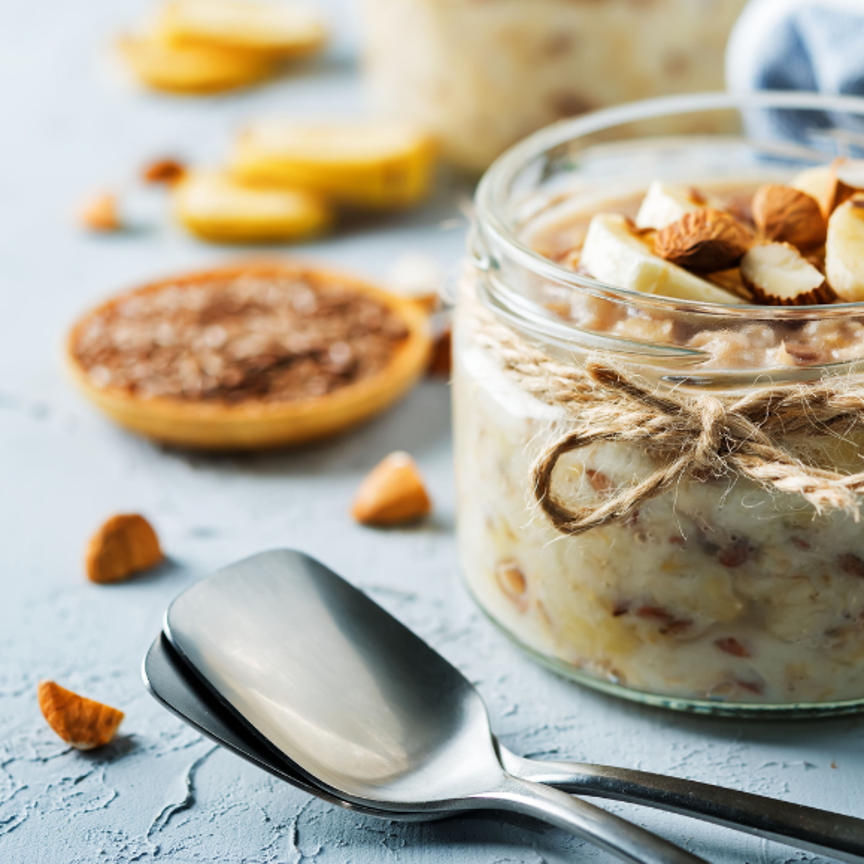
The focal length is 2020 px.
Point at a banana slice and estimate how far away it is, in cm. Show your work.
Pixel: (339, 160)
Edges: (233, 151), (432, 167)
Span in pixels = √((432 − 233)² + (167 − 151)²) = 200 px
Actual span ≈ 4.6 cm
Depth = focal length × actual span / span in pixels = 2020 × 4.6 / 200 = 46.5 cm
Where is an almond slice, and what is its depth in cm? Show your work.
Pixel: (703, 240)
Edges: (654, 243), (752, 238)
Span in pixels = √((752 − 654)² + (243 − 238)²) = 98 px
Actual span ≈ 1.4 cm
Depth = focal length × actual span / span in pixels = 2020 × 1.4 / 98 = 28.9 cm
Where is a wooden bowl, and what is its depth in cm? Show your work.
Pixel: (263, 412)
Edges: (87, 397), (427, 361)
Span in pixels = √((427 − 87)² + (397 − 361)²) = 342 px
Actual span ≈ 6.3 cm
Depth = focal length × actual span / span in pixels = 2020 × 6.3 / 342 = 37.2 cm
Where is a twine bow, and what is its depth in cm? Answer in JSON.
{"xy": [725, 443], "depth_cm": 27.9}
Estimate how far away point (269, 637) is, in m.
0.302
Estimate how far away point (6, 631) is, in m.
0.327
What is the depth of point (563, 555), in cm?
29.6
